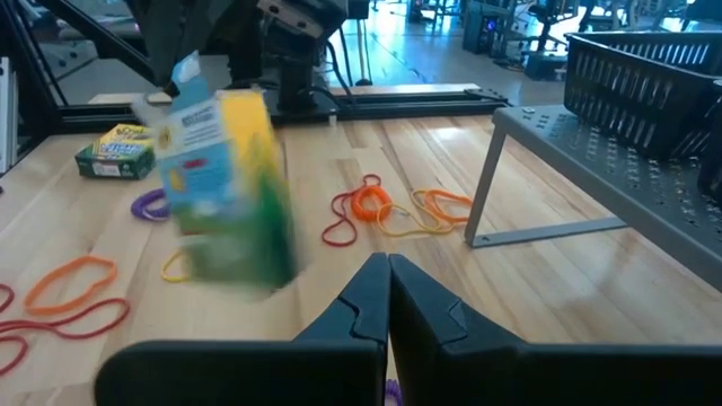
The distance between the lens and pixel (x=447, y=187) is 447 mm.
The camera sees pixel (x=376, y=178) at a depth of 458 mm.
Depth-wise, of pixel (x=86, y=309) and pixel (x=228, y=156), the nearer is pixel (x=228, y=156).
